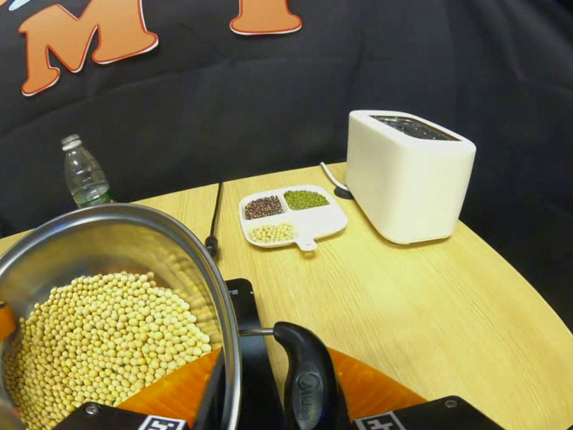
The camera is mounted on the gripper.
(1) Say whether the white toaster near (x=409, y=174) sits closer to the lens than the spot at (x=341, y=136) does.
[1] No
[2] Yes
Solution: 2
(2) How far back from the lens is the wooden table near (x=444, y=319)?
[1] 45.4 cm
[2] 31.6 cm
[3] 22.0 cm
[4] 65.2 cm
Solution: 3
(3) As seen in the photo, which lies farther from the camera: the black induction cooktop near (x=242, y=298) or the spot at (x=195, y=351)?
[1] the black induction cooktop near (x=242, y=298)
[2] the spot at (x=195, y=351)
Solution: 1
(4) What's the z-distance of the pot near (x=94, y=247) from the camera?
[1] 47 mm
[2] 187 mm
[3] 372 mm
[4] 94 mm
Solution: 2
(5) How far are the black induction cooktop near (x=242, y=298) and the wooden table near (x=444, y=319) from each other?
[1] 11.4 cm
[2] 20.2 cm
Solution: 2
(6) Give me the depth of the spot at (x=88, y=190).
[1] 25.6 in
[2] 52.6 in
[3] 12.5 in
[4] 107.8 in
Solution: 3
